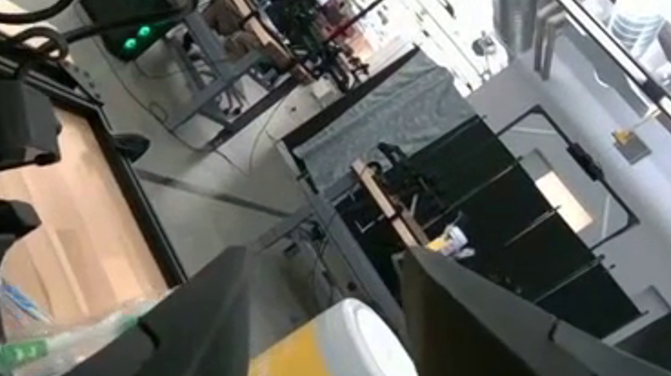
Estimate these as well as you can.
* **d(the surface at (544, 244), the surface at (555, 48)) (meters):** 1.52
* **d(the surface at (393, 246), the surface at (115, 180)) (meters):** 2.75
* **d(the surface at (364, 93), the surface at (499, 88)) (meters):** 1.06
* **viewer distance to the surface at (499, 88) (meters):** 4.50
